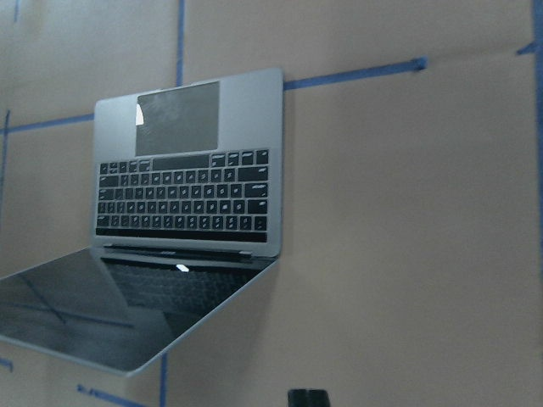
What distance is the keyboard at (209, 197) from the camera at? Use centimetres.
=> ~46.4cm
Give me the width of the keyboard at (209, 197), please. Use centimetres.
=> ~10.2cm
